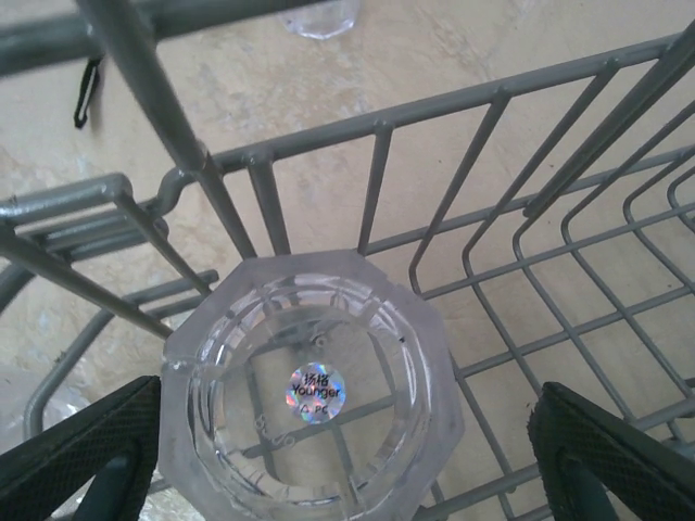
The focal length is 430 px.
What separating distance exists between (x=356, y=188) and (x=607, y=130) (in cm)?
15.9

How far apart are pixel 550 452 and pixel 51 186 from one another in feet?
0.963

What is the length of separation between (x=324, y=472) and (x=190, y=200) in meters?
0.172

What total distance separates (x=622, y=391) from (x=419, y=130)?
197 millimetres

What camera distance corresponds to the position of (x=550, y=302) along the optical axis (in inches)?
8.75

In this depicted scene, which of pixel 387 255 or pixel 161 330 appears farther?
pixel 387 255

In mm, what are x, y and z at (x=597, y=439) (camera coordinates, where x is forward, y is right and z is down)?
(75, 45, 32)

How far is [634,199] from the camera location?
0.909 ft

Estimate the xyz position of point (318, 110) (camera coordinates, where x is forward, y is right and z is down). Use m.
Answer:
(0.293, -0.018, -0.101)

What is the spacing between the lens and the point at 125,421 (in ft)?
0.274

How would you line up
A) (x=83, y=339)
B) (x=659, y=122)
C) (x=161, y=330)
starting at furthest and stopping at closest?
1. (x=659, y=122)
2. (x=161, y=330)
3. (x=83, y=339)

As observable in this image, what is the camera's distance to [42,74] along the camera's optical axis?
11.50 inches

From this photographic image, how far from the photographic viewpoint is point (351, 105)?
296 mm

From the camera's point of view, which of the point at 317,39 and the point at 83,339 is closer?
the point at 83,339

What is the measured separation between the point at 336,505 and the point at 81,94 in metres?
0.303

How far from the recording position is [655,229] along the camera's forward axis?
0.887ft

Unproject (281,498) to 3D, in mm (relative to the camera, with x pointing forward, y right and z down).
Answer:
(86, -13, 49)

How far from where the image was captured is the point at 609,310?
24.8 centimetres

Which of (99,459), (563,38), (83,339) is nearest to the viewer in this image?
(99,459)

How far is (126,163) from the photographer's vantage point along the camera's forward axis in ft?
0.884

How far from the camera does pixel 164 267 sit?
0.245 meters

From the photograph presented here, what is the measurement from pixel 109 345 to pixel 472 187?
0.767 ft

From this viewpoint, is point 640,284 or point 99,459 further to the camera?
point 640,284
